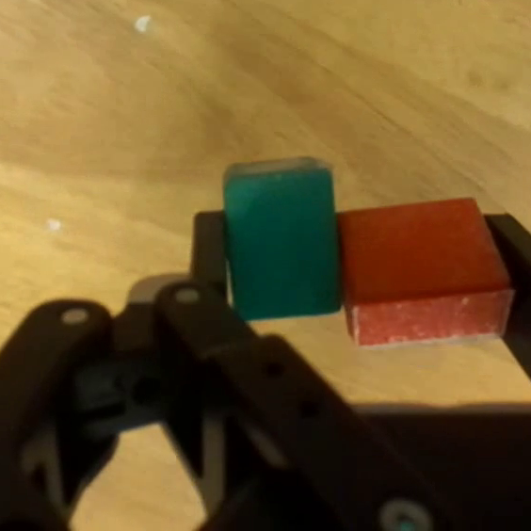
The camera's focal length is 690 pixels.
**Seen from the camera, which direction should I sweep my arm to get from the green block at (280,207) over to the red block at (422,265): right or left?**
right

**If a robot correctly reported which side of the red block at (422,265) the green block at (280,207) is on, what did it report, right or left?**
left

